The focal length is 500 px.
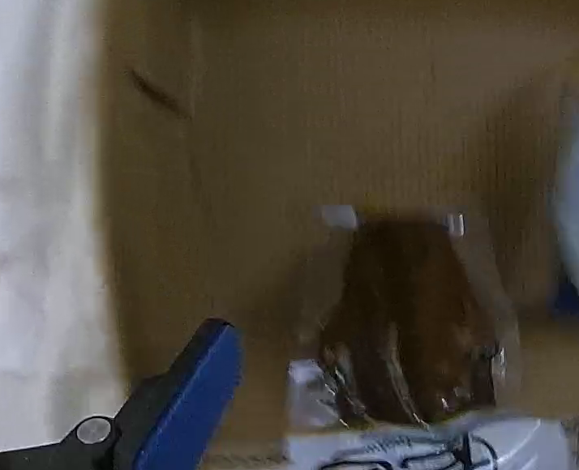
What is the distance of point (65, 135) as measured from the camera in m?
0.22

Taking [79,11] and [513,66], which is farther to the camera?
[79,11]

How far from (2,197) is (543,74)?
261 millimetres

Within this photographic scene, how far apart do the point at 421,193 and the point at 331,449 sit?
0.12m

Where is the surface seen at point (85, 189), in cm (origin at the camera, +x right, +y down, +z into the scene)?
(-9.4, -1.8, 21.3)

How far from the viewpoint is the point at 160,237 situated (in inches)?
5.90

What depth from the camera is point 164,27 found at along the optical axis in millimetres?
154

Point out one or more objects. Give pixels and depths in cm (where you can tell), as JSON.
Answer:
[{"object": "cardboard box", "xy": [383, 14], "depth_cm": 19.2}, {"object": "bread packet", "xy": [416, 346]}]

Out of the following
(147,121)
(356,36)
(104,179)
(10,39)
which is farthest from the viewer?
(10,39)

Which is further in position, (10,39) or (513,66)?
(10,39)

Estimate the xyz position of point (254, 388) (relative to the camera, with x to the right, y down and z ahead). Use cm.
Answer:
(-1.3, 4.9, 15.7)

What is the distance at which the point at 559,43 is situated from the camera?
0.640ft

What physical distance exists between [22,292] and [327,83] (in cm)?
16.5

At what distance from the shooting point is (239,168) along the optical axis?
0.20 meters

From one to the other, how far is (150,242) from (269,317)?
3.10 inches

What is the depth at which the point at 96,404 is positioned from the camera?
0.646 ft

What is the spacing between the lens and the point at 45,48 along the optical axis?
0.22 meters

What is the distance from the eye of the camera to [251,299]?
8.07 inches
